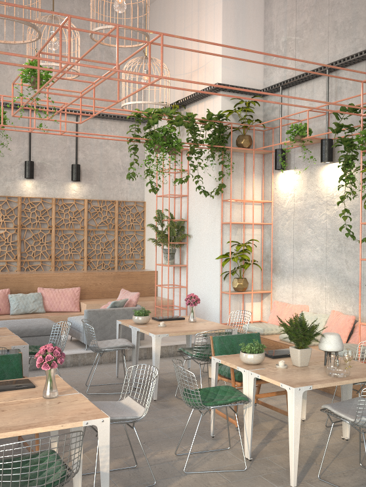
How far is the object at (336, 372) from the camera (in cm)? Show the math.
Opposite edges: (325, 371), (350, 372)
True size ≈ 21.8 cm
Size in pixels = √((350 − 325)² + (372 − 371)²) = 25 px
Focal length ≈ 580 px
Distance = focal length × true size / size in pixels = 580 × 21.8 / 25 = 505.8 cm
